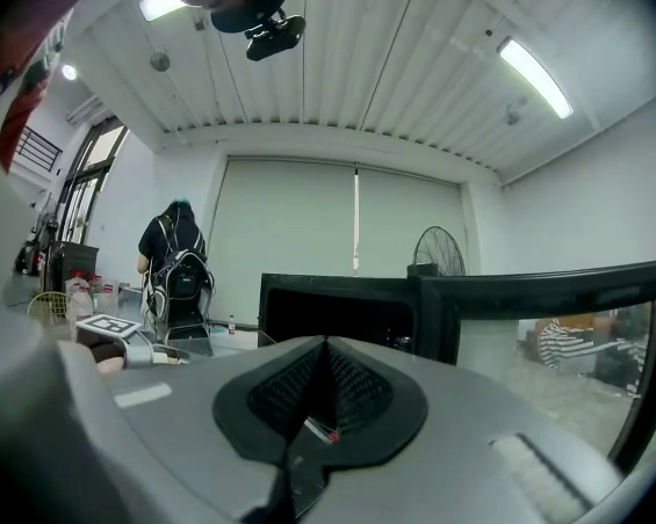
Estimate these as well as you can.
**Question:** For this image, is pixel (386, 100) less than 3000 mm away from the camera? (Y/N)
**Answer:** Y.

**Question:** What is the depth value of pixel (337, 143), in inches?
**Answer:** 71.9 in.

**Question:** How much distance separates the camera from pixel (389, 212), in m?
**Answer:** 2.080 m.

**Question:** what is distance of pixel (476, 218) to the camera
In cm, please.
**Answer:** 199.4 cm.

